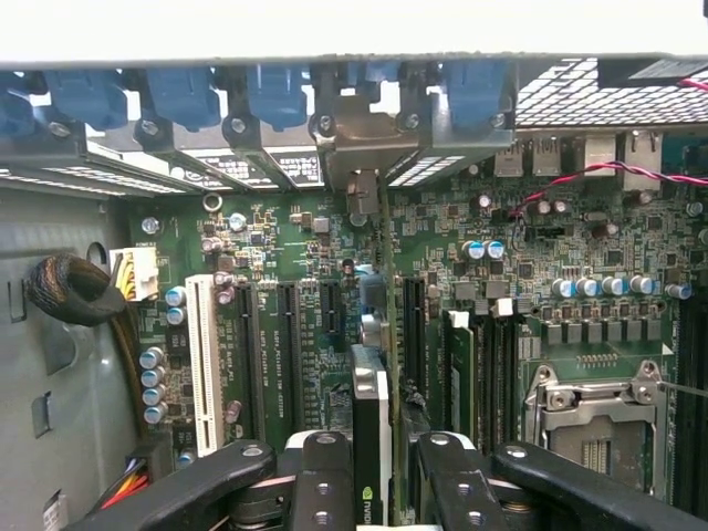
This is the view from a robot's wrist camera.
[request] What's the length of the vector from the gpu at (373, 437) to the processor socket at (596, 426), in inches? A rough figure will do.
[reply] 6 in.
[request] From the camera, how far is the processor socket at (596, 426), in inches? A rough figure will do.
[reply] 9 in.
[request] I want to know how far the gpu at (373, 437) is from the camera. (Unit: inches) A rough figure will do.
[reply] 5 in.
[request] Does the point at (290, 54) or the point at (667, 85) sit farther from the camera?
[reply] The point at (667, 85).
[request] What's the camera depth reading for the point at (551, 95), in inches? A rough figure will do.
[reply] 5 in.
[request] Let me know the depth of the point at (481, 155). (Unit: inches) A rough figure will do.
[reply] 5 in.
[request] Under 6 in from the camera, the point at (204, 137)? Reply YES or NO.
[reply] YES.
